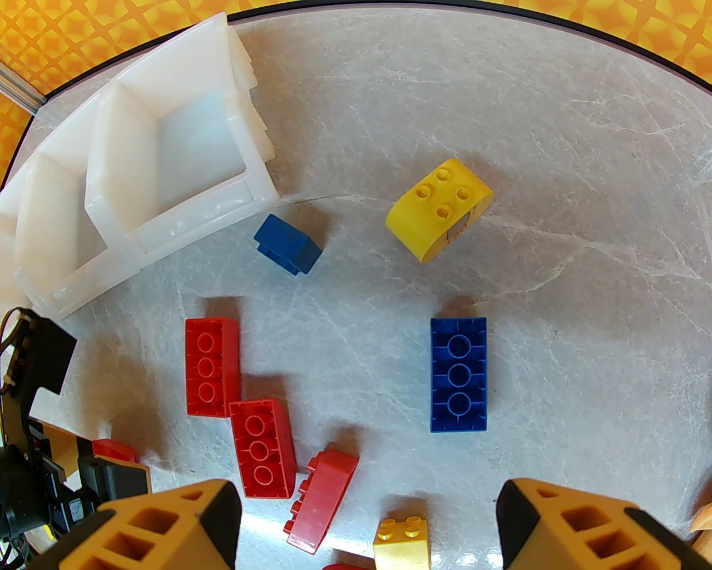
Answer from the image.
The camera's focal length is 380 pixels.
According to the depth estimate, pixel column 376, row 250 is 24 cm from the camera.
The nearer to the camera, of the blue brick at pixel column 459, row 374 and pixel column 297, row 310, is the blue brick at pixel column 459, row 374.
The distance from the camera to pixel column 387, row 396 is 23 cm.
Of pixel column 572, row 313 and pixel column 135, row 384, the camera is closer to pixel column 572, row 313.
